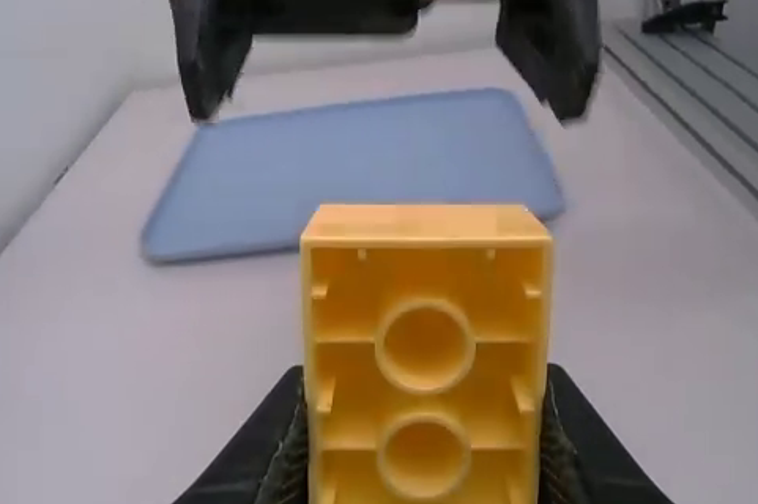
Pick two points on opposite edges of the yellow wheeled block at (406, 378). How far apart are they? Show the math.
True span ≈ 3.1 cm
Edge pixels: (306, 378), (544, 378)
Span in pixels = 544 - 306 = 238 px
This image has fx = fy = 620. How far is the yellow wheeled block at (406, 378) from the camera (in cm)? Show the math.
Depth = focal length × true span / span in pixels = 620 × 3.1 / 238 = 8.1 cm
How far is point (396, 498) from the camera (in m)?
0.08
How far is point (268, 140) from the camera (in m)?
0.72
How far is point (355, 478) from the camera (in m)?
0.06
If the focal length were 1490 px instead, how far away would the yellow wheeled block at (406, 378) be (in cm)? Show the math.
Depth = focal length × true span / span in pixels = 1490 × 3.1 / 238 = 19.4 cm
